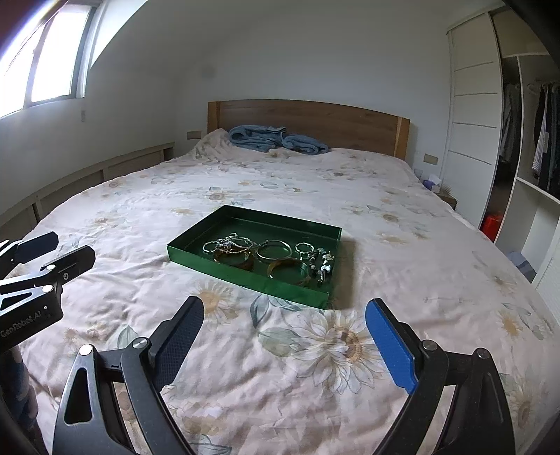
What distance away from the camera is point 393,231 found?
21.23 inches

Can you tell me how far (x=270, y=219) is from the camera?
1.699ft

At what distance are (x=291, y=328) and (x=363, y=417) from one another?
0.152 metres

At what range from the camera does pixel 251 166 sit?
46.39 inches

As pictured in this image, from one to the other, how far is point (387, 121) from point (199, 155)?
1.583 m

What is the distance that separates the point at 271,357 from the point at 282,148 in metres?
1.501

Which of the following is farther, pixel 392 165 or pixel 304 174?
pixel 392 165

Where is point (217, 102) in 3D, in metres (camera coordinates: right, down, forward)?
(-0.635, -1.272, 1.655)

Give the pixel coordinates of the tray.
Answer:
(245, 277)

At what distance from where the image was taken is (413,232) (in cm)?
54.3

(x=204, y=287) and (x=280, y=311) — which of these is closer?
(x=280, y=311)

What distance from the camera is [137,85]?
1133mm

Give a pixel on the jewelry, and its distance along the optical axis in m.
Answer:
[266, 254], 0.418 m

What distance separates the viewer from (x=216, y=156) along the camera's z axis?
4.621 feet

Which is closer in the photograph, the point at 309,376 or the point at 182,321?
the point at 182,321

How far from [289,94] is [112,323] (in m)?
1.989

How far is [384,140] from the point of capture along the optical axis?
1614mm

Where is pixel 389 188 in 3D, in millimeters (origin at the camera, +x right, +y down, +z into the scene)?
(523, -251, 972)

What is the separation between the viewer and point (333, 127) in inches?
64.72
